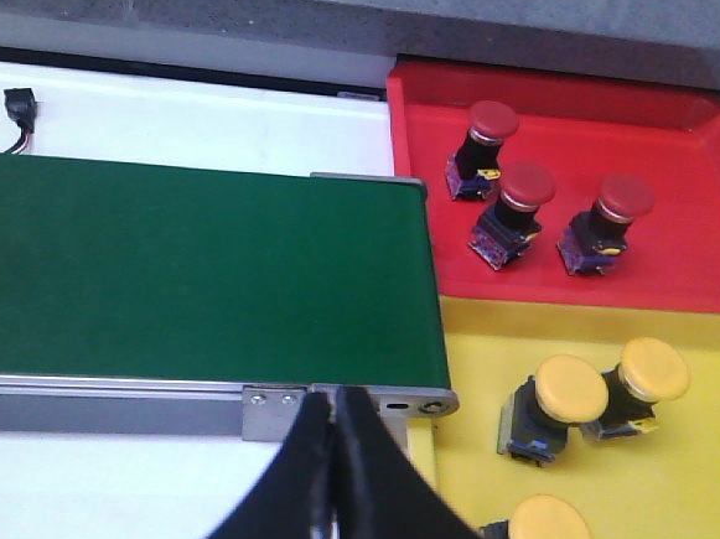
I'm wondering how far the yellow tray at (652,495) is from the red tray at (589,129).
About 33.6 centimetres, straight-line.
